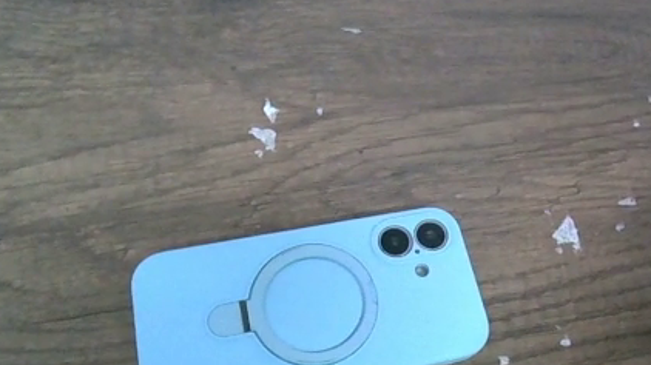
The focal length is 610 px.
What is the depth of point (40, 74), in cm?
30.7
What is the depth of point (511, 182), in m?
0.324
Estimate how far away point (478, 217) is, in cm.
31.2
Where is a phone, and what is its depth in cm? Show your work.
Position in the image: (249, 322)
Endpoints: (136, 345), (475, 278)
Size in the image = √((475 - 136)² + (345 - 278)²) = 346 px
Actual size ≈ 15.1 cm
Distance from the camera = focal length · actual size / size in the image = 610 · 15.1 / 346 = 26.6 cm
